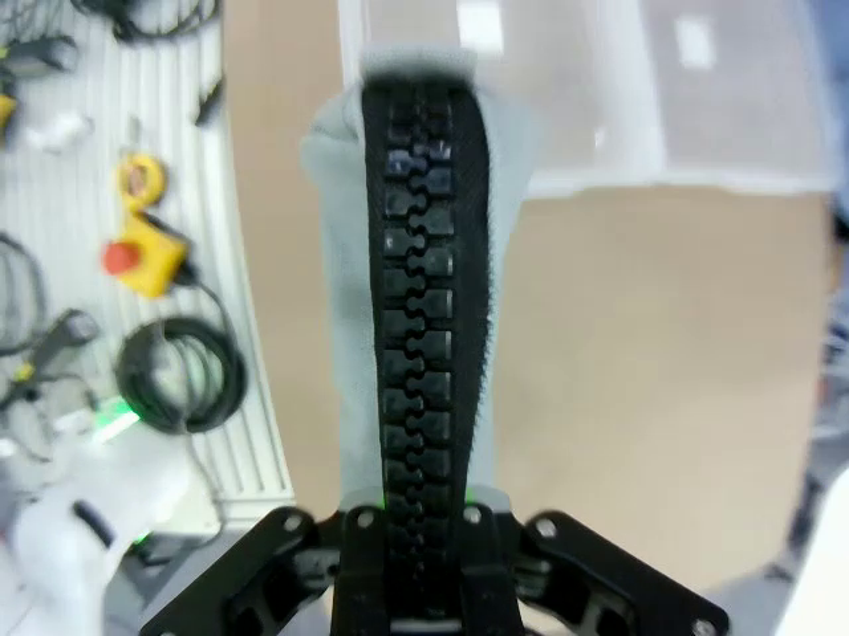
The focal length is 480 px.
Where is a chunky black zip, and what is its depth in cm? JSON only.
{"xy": [426, 138], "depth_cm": 8.6}
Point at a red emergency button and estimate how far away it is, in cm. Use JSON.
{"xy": [122, 257], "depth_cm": 41.6}
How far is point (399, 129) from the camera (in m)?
0.086
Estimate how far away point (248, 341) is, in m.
0.537
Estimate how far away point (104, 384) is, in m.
0.530
